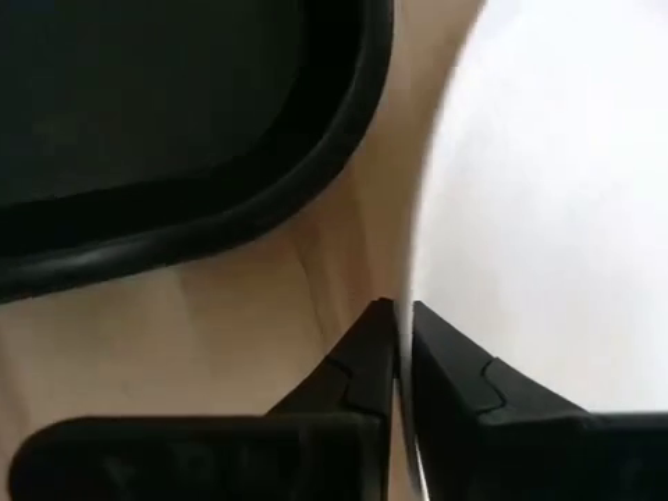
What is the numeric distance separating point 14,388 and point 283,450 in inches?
5.18

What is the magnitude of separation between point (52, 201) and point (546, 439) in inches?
5.36

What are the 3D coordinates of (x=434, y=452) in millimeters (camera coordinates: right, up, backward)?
(18, -35, -77)

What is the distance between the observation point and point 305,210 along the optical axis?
15.5cm

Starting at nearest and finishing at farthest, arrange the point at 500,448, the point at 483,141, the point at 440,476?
1. the point at 500,448
2. the point at 440,476
3. the point at 483,141

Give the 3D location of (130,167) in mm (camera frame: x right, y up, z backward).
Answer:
(-59, 24, -136)

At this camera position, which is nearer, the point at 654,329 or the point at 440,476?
the point at 440,476

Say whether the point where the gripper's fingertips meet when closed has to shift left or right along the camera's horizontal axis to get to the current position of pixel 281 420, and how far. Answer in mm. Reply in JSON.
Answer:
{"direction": "left", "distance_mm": 22}

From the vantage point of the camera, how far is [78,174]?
5.19 inches

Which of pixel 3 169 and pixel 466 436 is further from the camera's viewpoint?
pixel 3 169

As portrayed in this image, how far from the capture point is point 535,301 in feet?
0.439

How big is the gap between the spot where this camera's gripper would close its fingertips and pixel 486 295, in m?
0.033

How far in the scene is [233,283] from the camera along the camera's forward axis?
0.489 feet

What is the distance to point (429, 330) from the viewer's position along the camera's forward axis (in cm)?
8.6

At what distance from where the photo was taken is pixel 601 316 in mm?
144

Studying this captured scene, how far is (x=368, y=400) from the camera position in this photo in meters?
0.061

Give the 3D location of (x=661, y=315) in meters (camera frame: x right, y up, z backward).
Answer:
(0.117, -0.023, -0.152)

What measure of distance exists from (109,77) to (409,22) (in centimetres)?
10.4

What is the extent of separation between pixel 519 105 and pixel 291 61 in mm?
73

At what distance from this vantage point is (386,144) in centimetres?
16.3

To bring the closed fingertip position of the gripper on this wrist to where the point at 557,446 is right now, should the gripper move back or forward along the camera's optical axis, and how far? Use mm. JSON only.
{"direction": "back", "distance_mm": 70}

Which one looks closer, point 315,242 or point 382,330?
point 382,330

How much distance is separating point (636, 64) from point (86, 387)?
19.7 centimetres

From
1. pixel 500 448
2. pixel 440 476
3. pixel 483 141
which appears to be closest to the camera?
pixel 500 448

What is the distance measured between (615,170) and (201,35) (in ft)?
0.451

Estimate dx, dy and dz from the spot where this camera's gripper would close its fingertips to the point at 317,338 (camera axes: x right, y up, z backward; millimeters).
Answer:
(-23, -12, -51)

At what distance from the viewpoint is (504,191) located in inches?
5.01
